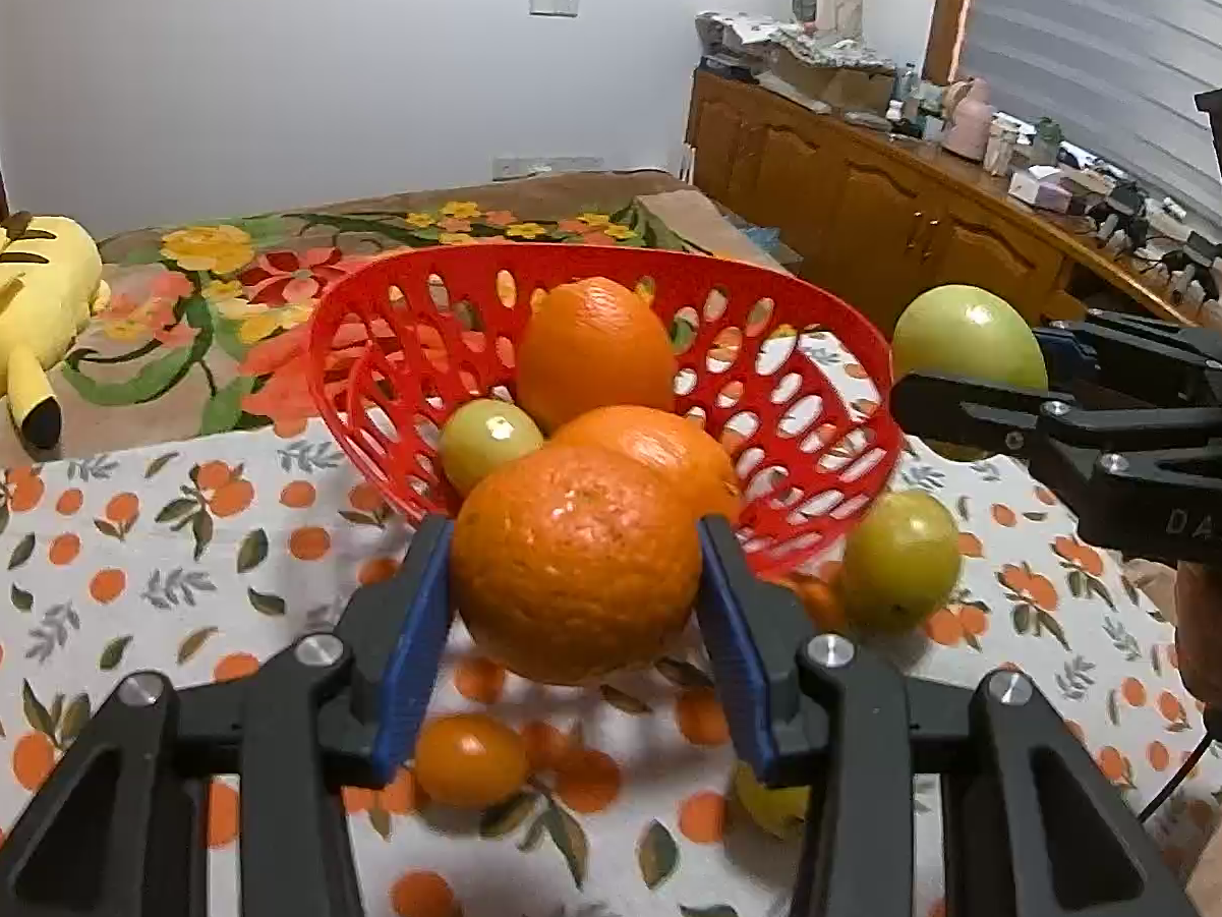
In the photo, the big orange at [575, 558] appears, relative to the yellow-green fruit at [903, 558], more to the left.
In this photo, the way the red basket at [462, 356] must go, left or right, to reach the yellow-green fruit at [903, 558] is right.
toward the yellow-green fruit at [903, 558], the camera-relative depth direction for the big orange at [575, 558]: farther
